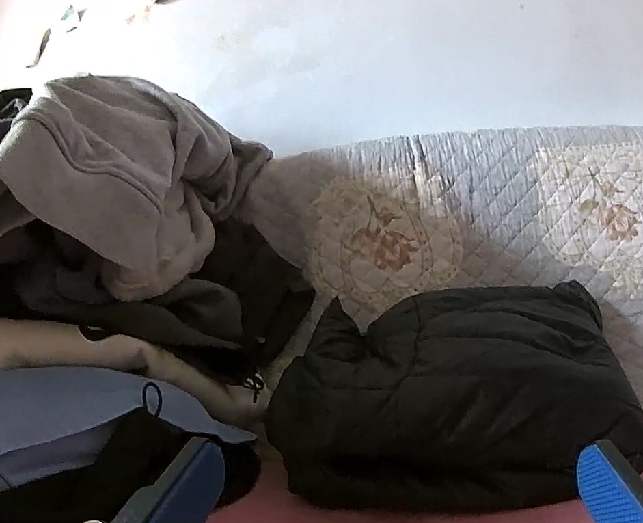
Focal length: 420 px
* **estimated depth of the spot at (373, 329):** 0.350 m
* **nearer to lens (the spot at (145, 474) / the spot at (515, 277)):** the spot at (145, 474)
* **depth reading for the spot at (459, 303):** 0.335 m
* **the spot at (92, 153) depth:** 0.253 m
* **depth to the spot at (166, 429):** 0.263 m
* **lens-to-spot at (539, 253) distance:** 0.447 m
* **Distance (the spot at (92, 153), the spot at (166, 429)):** 0.195 m
